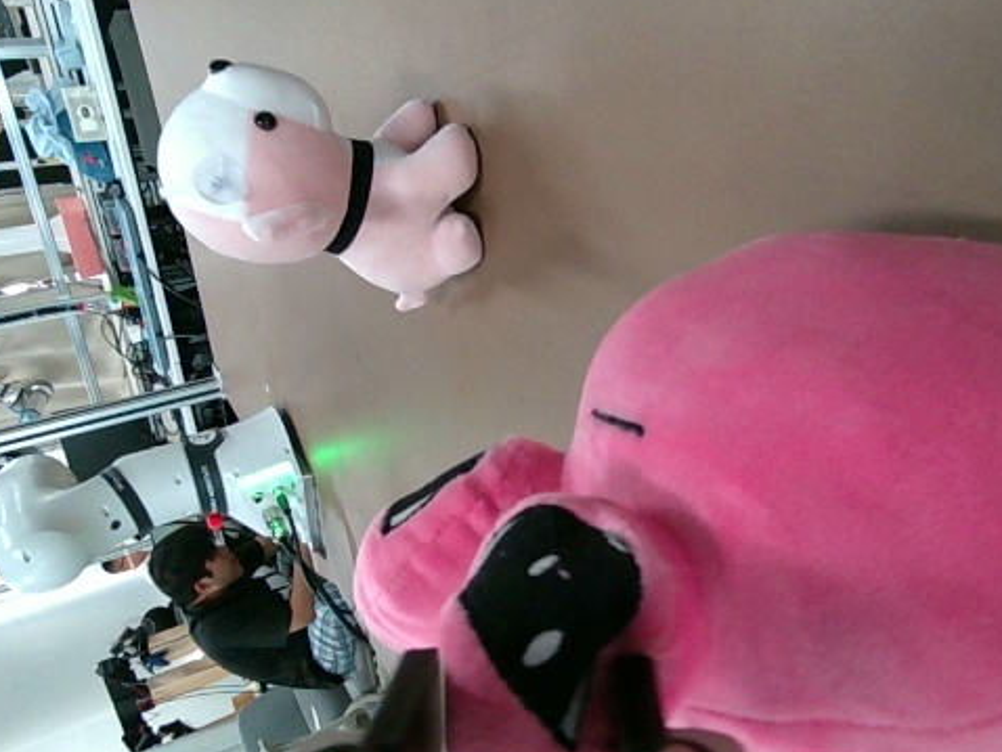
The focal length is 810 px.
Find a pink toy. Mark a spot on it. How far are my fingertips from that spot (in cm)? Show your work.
Where the fingertips would meet: at (526, 690), depth ≈ 16.4 cm
Pink toy: at (260, 177), depth ≈ 43.2 cm
Forward = object depth - fingertip depth = 43.2 - 16.4 = 26.8 cm
Right of the fingertips ≈ -16.0 cm
Down from the fingertips ≈ -17.6 cm
Distance = √(forward² + right² + down²) = √(26.8² + (-16.0)² + (-17.6)²) = 35.8 cm
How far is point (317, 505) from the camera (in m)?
1.23
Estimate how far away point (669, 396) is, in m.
0.18
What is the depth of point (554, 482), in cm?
19.4
